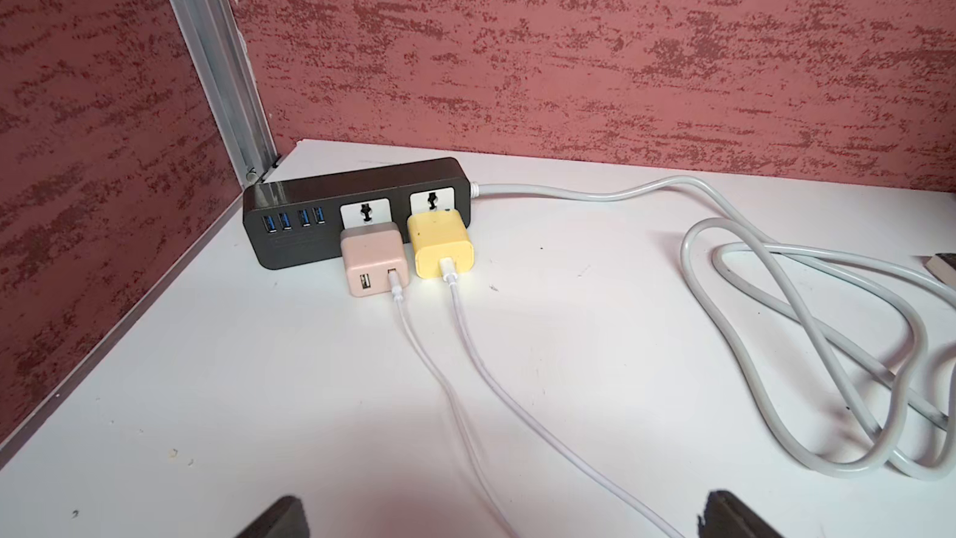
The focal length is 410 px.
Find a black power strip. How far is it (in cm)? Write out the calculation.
Pixel: (296, 213)
Edge pixels: (245, 230), (469, 185)
Size in pixels = √((469 − 245)² + (230 − 185)²) = 228 px
Real size ≈ 15.7 cm
Distance from the camera = focal length × real size / size in pixels = 410 × 15.7 / 228 = 28.2 cm
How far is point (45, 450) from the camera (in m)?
0.20
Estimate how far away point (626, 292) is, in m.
0.30
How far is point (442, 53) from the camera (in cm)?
38.7
